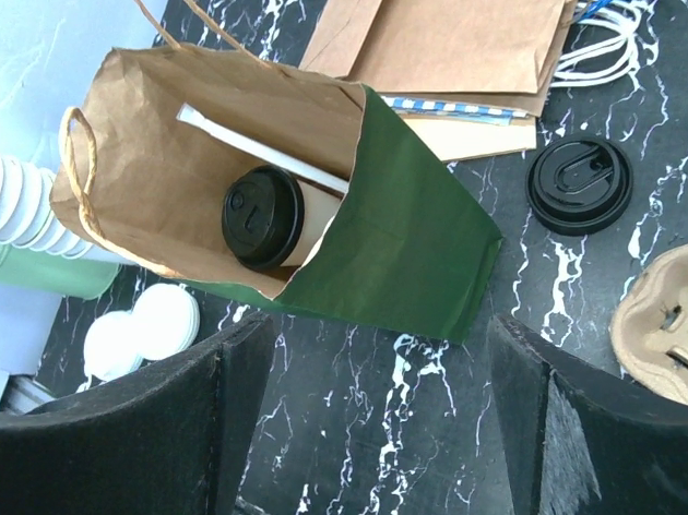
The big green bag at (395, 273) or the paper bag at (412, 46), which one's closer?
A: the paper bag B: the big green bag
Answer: B
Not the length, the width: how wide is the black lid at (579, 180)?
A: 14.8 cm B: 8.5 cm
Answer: B
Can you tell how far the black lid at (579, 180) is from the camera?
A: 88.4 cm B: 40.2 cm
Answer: B
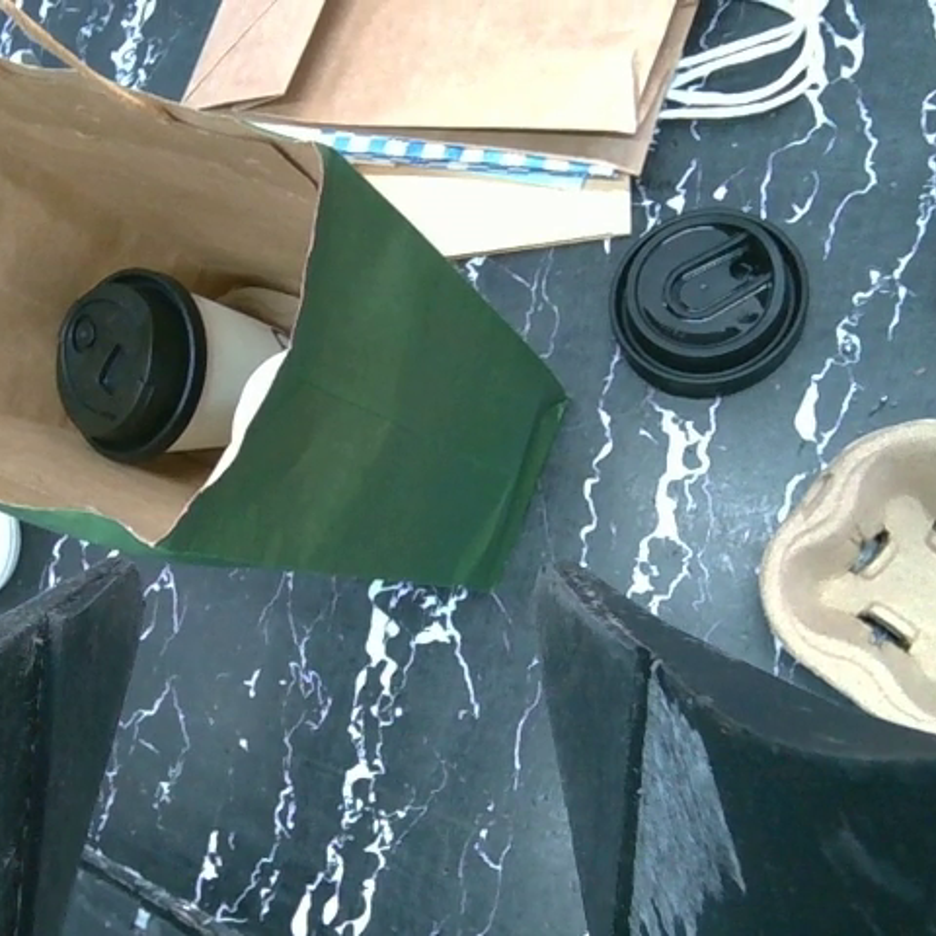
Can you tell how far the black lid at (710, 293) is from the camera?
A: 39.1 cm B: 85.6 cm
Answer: A
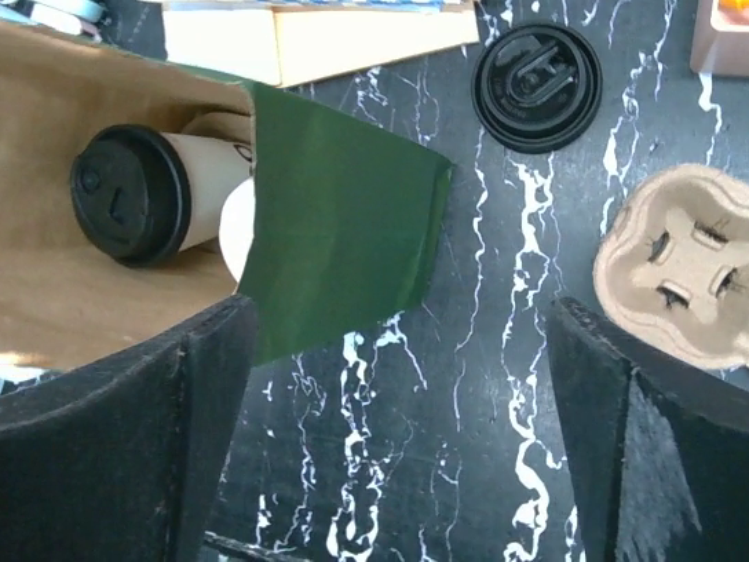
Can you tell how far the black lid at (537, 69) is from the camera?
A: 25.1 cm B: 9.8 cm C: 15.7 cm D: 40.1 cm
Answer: D
